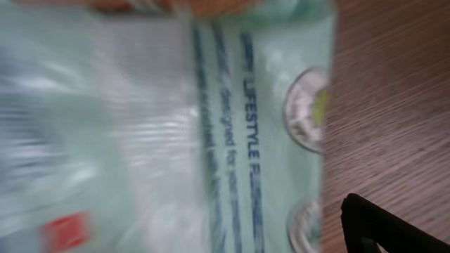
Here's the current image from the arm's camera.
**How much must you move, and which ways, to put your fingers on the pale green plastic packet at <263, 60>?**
right 0.025m / up 0.047m / forward 0.077m

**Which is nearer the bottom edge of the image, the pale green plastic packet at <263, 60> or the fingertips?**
the fingertips

